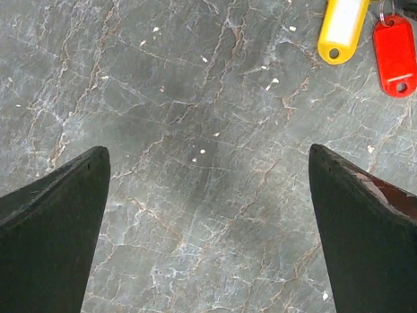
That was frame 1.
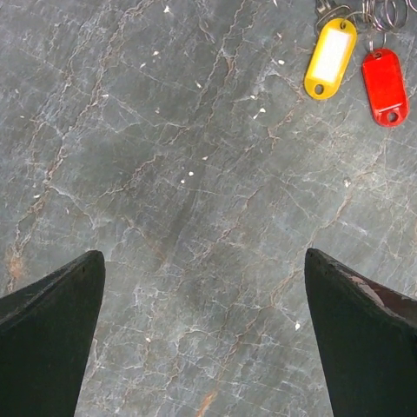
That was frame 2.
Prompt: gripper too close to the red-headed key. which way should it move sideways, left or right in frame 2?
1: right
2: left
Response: 2

